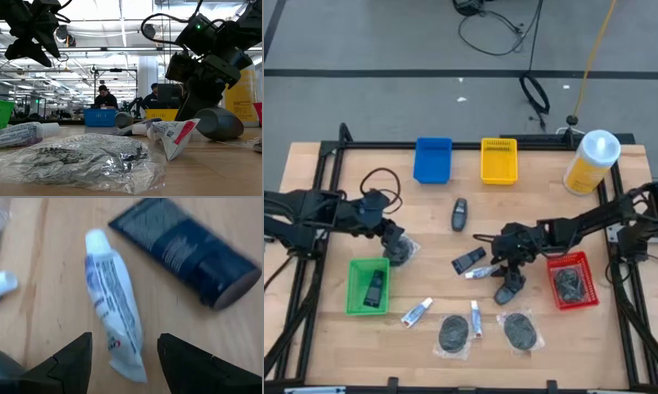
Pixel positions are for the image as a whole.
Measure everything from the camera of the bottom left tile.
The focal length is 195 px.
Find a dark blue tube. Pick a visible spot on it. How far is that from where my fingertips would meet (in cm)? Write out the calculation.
Where the fingertips would meet: pixel (125, 339), depth ≈ 10.9 cm
Dark blue tube: pixel (186, 249), depth ≈ 9.9 cm
Forward = object depth − fingertip depth = 9.9 − 10.9 = -1.0 cm
Right of the fingertips ≈ 3.1 cm
Down from the fingertips ≈ -4.8 cm
Total distance = √(forward² + right² + down²) = √((-1.0)² + 3.1² + (-4.8)²) = 5.8 cm
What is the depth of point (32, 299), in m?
0.151
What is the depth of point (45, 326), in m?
0.139
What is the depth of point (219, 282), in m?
0.088
